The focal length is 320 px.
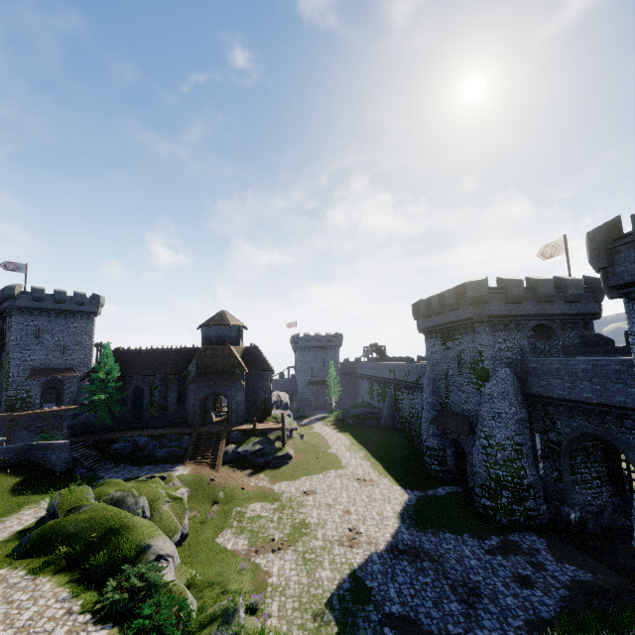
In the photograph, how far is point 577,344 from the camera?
25188 millimetres

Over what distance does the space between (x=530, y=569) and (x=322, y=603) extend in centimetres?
1139

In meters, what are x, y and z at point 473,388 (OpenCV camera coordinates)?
(12.57, 5.70, 25.53)

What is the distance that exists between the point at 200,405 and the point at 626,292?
36060 mm

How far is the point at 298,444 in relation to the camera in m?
37.8

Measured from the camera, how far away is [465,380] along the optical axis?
26.6 m

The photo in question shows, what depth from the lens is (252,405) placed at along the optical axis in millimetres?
39375

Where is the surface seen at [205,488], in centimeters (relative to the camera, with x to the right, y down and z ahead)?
(-907, 1391, 2580)

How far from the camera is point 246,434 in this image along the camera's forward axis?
34938 mm

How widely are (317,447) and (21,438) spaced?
39.8 metres

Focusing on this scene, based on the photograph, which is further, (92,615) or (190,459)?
(190,459)

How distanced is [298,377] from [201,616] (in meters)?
61.0

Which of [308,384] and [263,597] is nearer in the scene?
[263,597]

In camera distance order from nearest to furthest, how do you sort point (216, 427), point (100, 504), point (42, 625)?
point (42, 625) → point (100, 504) → point (216, 427)

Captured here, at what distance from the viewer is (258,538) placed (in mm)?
20078

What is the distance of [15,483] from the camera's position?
24859 millimetres

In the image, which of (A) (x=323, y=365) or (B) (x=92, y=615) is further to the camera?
(A) (x=323, y=365)

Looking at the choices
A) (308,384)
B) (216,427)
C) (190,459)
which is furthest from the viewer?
(308,384)

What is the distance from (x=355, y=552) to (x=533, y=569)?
942 centimetres

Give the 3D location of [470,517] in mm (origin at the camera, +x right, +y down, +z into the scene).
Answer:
(10841, 14138, 22453)

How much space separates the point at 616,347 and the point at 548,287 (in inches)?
233

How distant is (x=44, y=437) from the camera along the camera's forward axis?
33531mm

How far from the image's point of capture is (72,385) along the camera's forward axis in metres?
48.2
